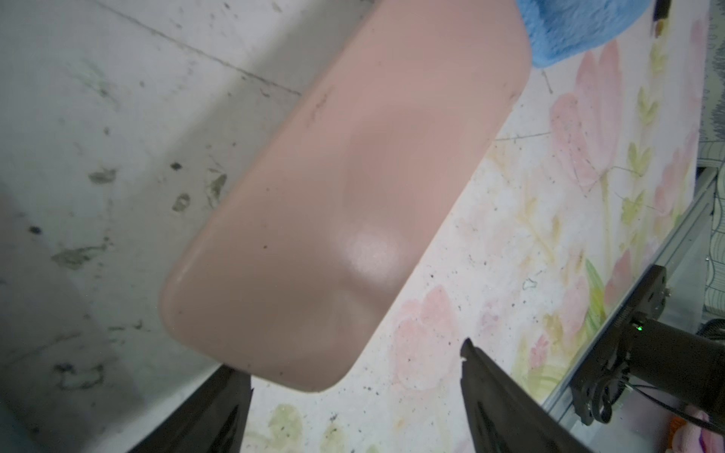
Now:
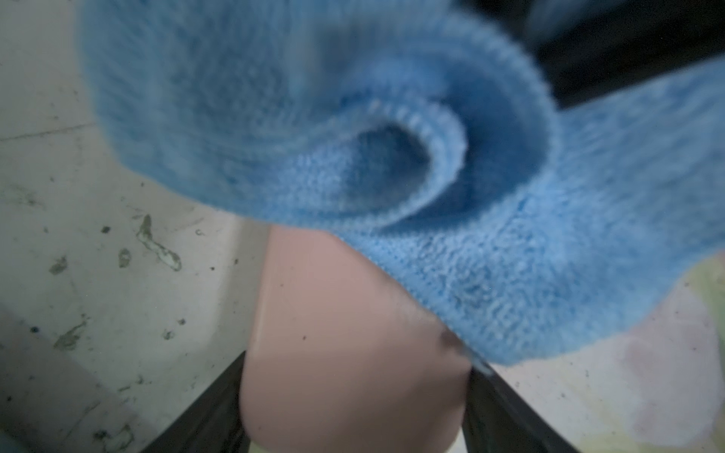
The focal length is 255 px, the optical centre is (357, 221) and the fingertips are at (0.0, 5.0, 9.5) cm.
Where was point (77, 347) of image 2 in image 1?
[81, 269]
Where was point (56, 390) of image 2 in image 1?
[30, 305]
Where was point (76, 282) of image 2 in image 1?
[116, 202]
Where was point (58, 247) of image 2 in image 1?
[113, 157]
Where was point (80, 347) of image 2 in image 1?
[86, 270]
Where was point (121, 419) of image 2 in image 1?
[97, 358]
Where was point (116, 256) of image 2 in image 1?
[174, 197]
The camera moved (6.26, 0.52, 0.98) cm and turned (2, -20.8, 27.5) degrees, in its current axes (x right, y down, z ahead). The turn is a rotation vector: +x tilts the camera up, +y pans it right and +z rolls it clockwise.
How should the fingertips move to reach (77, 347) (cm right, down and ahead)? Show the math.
Same point in image 1: (81, 269)
Lens distortion: small
Corrected for the turn = (81, 269) rotated by (-2, 20.8, -27.5) degrees = (265, 343)
Disparity in x = 265 − 77 = 188 px
Pixels from centre = 265 − 357 = -92 px
Depth = (focal length × move right − pixels from centre × move ahead) ÷ disparity = (255 × 6.26 − (-92) × 0.98) ÷ 188 = (1596.3 − (-90.16)) ÷ 188 = 1686.46 ÷ 188 = 9.0 cm
Right of the camera ≈ -9.9 cm
Down from the camera ≈ 4.2 cm
Offset = (right, down, depth) − fingertips = (-9.9, 4.2, 9.0) − (0.0, 5.0, 9.5) = (-9.9, -0.8, -0.5) cm
Between the fingers? no
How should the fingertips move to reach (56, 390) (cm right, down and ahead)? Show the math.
Same point in image 1: (30, 305)
Lens distortion: small
Corrected for the turn = (30, 305) rotated by (-2, 20.8, -27.5) degrees = (249, 380)
Disparity in x = 249 − 56 = 193 px
Pixels from centre = 249 − 357 = -108 px
Depth = (focal length × move right − pixels from centre × move ahead) ÷ disparity = (255 × 6.26 − (-108) × 0.98) ÷ 193 = (1596.3 − (-105.84)) ÷ 193 = 1702.14 ÷ 193 = 8.8 cm
Right of the camera ≈ -10.5 cm
Down from the camera ≈ 5.5 cm
Offset = (right, down, depth) − fingertips = (-10.5, 5.5, 8.8) − (0.0, 5.0, 9.5) = (-10.5, 0.5, -0.7) cm
Between the fingers? no
